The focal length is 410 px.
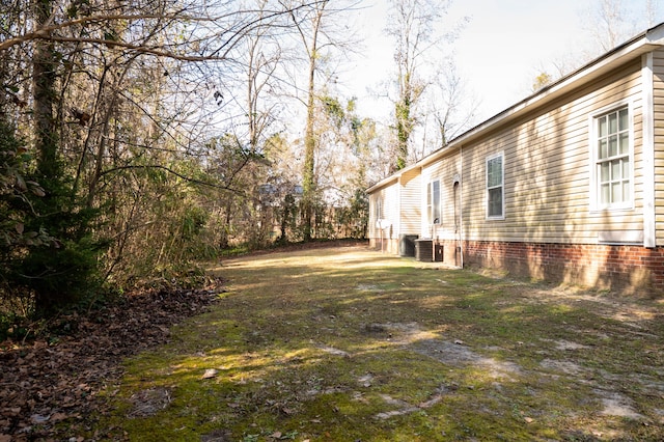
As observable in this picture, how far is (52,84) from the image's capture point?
16.1 feet

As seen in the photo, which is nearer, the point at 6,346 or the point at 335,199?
the point at 6,346

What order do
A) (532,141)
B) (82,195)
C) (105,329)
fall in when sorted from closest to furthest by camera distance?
(105,329) → (82,195) → (532,141)

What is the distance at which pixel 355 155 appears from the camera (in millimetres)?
27828

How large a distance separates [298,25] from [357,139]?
79.4ft

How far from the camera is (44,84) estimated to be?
14.8 feet

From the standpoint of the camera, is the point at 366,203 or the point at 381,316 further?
the point at 366,203

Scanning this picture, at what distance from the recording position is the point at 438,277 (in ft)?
31.6

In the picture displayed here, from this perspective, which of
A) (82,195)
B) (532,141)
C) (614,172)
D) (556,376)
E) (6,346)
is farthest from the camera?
(532,141)

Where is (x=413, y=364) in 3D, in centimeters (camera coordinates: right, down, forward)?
(70, 123, 352)

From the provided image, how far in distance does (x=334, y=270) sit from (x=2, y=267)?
826cm

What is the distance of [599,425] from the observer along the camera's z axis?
2395 mm

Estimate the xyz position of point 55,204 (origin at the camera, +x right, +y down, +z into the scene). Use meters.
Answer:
(-2.97, -0.17, 4.40)

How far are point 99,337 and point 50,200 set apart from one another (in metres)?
1.54

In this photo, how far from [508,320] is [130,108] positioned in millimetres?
6126

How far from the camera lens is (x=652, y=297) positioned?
233 inches

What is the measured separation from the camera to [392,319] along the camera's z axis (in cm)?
531

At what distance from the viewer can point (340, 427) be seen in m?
2.39

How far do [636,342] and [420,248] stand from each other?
989 centimetres

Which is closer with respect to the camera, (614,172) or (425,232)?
(614,172)

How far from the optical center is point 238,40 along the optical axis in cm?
361

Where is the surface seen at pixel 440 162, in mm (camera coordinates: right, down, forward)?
(3789, -2049, 14328)

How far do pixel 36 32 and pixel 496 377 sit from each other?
4.12 m
